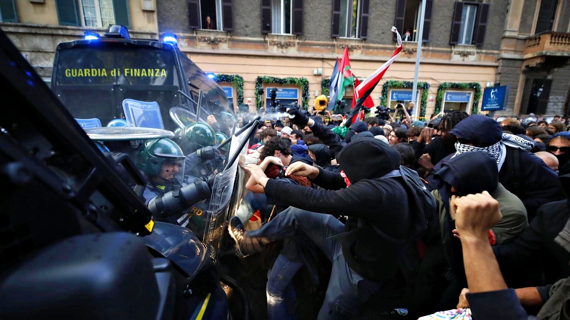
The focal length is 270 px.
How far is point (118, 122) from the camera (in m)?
3.254
